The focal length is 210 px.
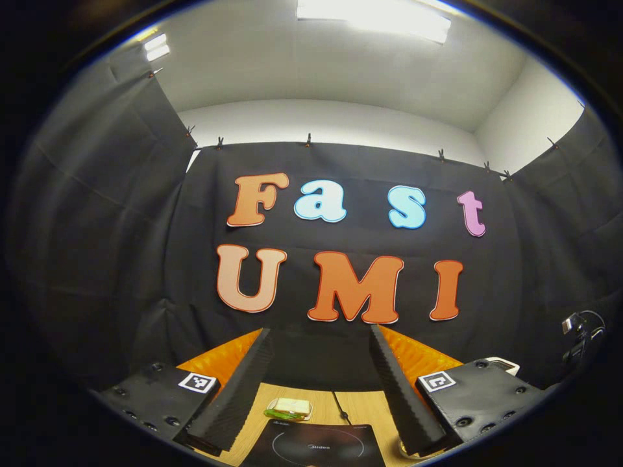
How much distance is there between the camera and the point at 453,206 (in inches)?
31.54

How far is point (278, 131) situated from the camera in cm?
180.6

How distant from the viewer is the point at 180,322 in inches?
27.76

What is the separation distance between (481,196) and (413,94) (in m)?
1.677

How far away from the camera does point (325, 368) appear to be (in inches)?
26.00

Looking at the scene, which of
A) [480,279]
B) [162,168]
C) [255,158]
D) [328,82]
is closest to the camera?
[480,279]

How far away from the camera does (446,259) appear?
717 millimetres

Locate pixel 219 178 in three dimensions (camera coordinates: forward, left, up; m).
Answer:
(1.000, 0.496, 0.334)

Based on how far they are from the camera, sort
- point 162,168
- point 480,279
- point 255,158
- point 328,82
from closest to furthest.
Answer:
point 480,279 < point 162,168 < point 255,158 < point 328,82

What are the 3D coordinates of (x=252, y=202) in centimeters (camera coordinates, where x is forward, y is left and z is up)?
(92.7, 27.3, 16.2)

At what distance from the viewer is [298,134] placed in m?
1.786

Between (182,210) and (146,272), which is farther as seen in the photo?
(182,210)

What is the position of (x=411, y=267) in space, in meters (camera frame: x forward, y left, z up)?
(0.734, -0.392, -0.151)

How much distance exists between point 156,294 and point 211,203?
570 millimetres

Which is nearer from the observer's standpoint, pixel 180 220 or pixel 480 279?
pixel 480 279

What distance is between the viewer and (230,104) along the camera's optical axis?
6.469 ft

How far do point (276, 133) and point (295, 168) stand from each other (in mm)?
1123

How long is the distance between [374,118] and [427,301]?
2.044 m

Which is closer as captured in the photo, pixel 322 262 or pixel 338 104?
pixel 322 262

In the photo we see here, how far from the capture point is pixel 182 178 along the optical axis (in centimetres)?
100.4

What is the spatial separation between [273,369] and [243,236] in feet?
2.175

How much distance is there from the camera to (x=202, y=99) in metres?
1.879

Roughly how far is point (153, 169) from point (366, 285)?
112.6cm
